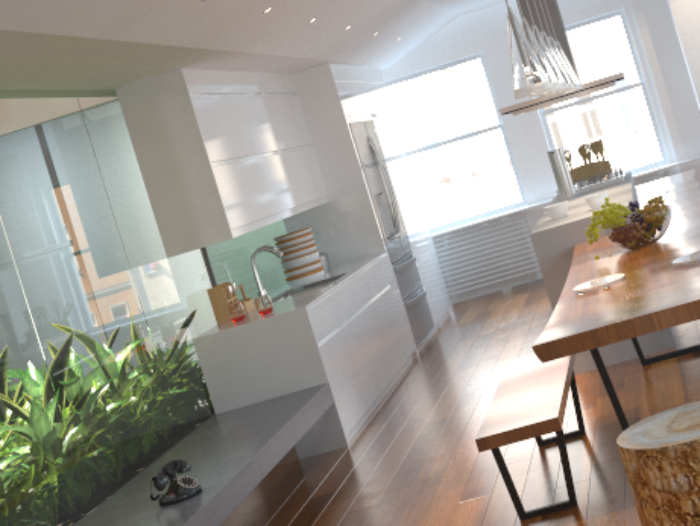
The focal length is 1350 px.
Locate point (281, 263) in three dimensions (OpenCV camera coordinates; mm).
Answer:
(-462, 1, 9380)

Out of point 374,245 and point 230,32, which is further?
point 374,245

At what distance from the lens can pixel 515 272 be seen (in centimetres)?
1241

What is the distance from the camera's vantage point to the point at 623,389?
6.76m

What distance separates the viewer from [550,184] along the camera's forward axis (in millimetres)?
12233

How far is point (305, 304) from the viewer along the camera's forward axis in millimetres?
7638

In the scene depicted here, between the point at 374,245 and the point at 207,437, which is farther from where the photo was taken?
the point at 374,245

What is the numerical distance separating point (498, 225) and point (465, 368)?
11.9 feet

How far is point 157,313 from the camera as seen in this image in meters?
7.34

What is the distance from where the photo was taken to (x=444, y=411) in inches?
303

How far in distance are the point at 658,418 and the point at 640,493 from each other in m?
0.31

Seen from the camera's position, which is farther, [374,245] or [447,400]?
[374,245]

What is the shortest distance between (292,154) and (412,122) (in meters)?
3.46

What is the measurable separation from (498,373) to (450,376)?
0.52m

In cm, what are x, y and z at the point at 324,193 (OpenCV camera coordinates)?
(-18, -50, 984)

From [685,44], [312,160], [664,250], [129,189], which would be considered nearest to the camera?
[664,250]

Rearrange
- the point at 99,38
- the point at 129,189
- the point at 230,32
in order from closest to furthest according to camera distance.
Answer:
1. the point at 99,38
2. the point at 230,32
3. the point at 129,189

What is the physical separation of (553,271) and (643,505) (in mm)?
3425

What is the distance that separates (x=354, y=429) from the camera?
7.89m

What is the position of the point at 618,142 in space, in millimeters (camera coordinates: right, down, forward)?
(2463, -1103, 12157)

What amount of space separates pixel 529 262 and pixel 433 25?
7.72ft

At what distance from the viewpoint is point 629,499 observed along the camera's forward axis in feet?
16.3

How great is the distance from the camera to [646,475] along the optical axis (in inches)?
159
